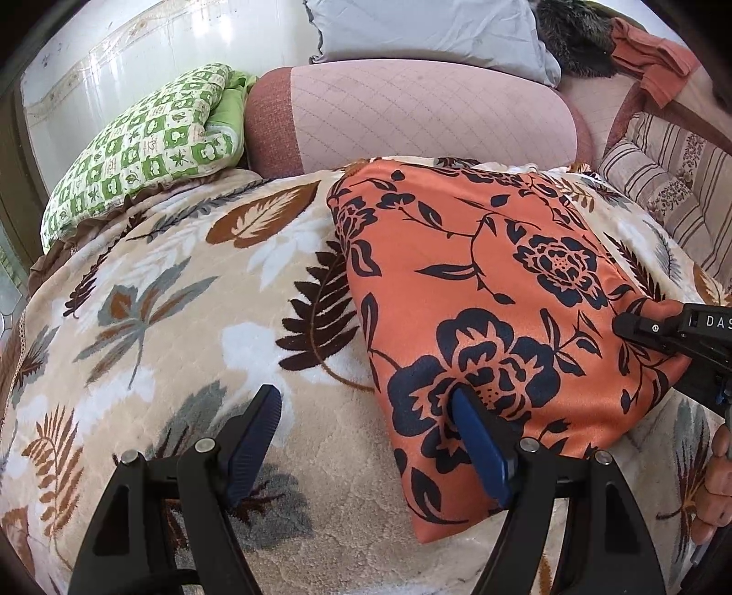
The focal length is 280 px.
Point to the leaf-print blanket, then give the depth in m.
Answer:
(174,293), 0.225 m

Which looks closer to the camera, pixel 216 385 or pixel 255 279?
pixel 216 385

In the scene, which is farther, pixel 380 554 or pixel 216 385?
pixel 216 385

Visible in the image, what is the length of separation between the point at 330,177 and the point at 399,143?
15.0 cm

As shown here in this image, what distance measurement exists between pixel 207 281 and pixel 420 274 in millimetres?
200

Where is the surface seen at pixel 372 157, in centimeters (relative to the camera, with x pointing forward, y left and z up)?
(42.9, -1.3, 27.0)

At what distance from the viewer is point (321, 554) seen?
99 millimetres

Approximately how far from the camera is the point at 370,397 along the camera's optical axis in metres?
0.162

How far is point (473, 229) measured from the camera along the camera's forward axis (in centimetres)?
16.9

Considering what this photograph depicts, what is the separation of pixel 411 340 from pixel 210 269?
0.220 m

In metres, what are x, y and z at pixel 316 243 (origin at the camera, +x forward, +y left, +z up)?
(0.264, 0.047, 0.070)

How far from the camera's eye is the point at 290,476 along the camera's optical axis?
0.130 m

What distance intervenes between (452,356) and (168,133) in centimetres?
47.1

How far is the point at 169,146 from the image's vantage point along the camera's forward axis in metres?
0.284

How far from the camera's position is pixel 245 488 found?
6.8 cm

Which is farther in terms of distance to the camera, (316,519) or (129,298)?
(129,298)

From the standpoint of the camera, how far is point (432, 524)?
8.7 cm

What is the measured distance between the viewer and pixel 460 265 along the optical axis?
0.481ft
